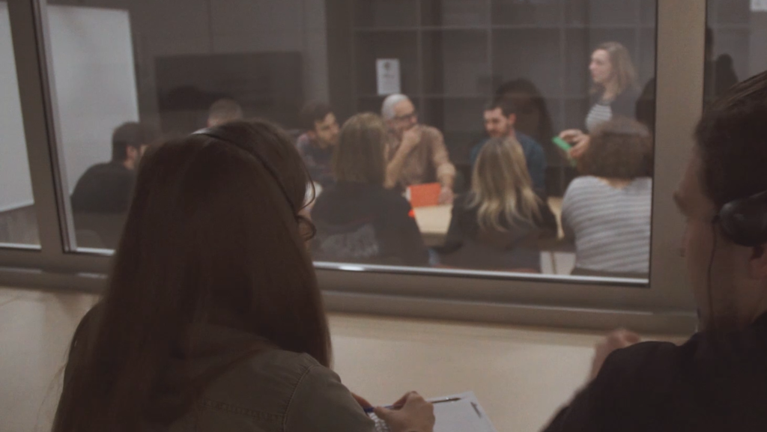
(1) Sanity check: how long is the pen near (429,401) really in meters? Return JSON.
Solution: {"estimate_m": 0.13}
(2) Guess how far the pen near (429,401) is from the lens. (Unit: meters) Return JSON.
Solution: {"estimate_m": 1.46}
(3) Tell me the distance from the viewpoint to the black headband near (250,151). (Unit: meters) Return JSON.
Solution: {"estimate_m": 1.29}
